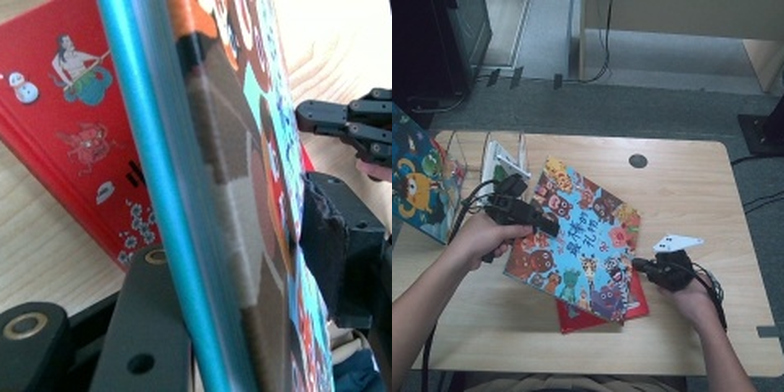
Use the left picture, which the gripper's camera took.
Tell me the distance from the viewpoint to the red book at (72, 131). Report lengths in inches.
7.0
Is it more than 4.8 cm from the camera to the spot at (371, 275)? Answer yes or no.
yes
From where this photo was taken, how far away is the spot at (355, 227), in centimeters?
7.7
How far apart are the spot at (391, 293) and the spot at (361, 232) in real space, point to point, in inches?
0.6
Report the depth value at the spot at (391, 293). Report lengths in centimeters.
6.7
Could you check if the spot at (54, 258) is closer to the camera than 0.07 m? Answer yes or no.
no
